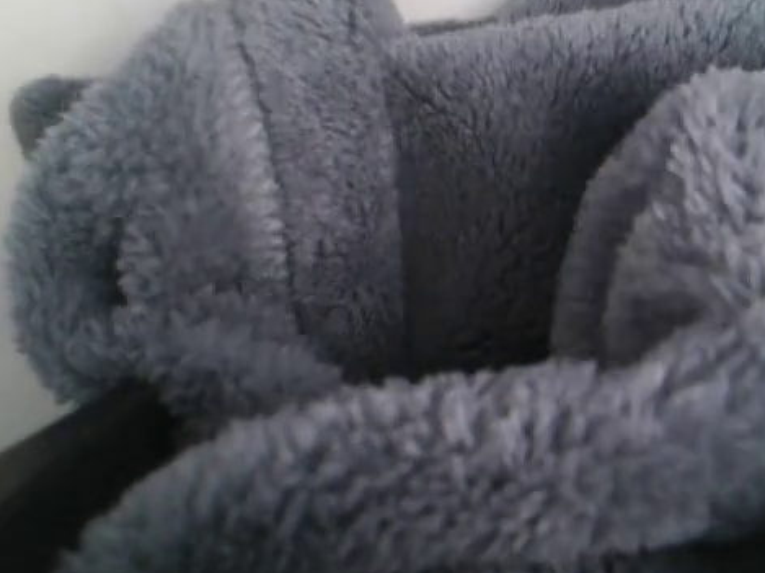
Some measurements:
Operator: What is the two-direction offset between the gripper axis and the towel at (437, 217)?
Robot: 0.3 in to the left, 0.9 in up
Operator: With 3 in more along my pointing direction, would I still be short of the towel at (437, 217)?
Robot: no
